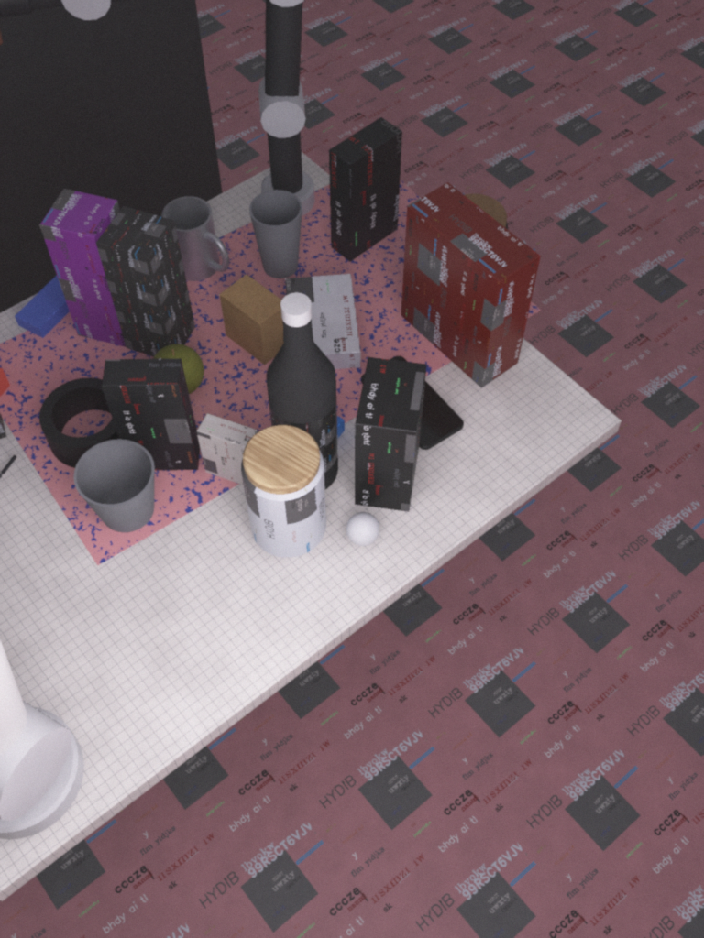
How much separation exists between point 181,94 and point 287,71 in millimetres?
474

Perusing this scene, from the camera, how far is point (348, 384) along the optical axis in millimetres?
1341

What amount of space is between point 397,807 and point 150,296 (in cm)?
92.7

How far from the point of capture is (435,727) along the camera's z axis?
5.728ft

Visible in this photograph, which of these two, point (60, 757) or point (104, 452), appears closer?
point (60, 757)

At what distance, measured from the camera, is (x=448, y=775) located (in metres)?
1.70

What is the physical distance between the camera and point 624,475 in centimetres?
202.2

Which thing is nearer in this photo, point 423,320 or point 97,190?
point 423,320

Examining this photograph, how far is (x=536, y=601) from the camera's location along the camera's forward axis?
1.87m

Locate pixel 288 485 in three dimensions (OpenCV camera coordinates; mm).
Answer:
(-67, 18, 1077)

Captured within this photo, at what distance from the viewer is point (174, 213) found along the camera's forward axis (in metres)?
1.41

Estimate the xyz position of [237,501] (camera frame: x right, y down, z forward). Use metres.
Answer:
(-0.139, 0.040, 1.246)

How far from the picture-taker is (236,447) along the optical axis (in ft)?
3.90

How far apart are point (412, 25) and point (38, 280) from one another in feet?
5.04

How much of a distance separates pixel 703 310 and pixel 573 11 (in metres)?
1.11

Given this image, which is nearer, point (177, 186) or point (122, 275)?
point (122, 275)

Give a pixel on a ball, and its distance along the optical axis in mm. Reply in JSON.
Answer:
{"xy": [363, 528], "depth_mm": 1182}

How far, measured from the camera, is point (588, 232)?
2.39 metres
